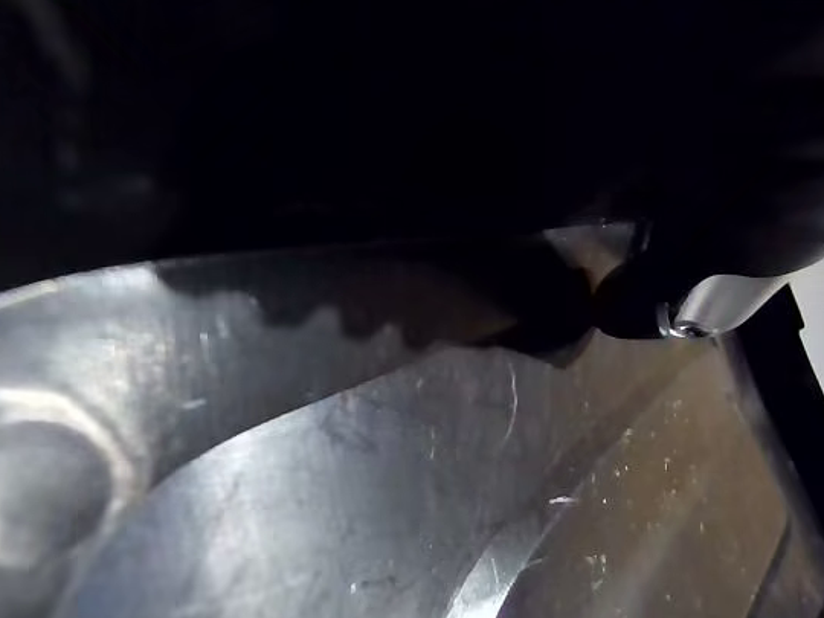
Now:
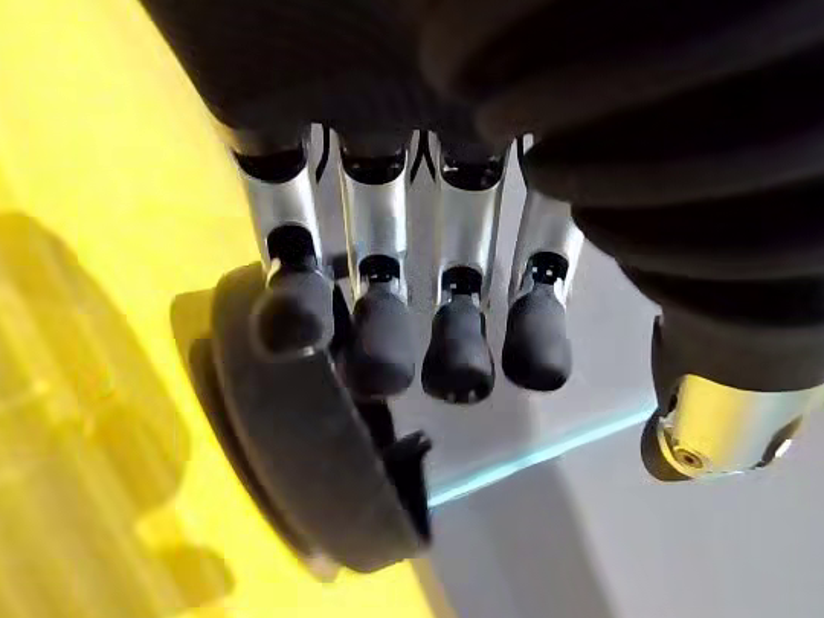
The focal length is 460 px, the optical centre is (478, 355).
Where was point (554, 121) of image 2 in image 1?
on the gripper
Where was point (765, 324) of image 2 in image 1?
on the gripper
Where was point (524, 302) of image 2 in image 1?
moved
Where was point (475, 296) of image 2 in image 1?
moved
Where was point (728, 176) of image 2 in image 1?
on the gripper
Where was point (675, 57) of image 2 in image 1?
on the gripper
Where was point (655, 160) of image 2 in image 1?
on the gripper
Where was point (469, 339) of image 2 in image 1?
moved
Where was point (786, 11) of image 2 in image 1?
on the gripper
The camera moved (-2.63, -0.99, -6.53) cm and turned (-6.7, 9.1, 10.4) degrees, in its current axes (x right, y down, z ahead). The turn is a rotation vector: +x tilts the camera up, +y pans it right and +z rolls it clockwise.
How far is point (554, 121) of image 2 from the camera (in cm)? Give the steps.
Same point in image 1: it moves with the camera, so can't triangulate
Depth ~ 5.1 cm
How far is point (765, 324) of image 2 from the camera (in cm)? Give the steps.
Same point in image 1: it moves with the camera, so can't triangulate
Depth ~ 6.0 cm
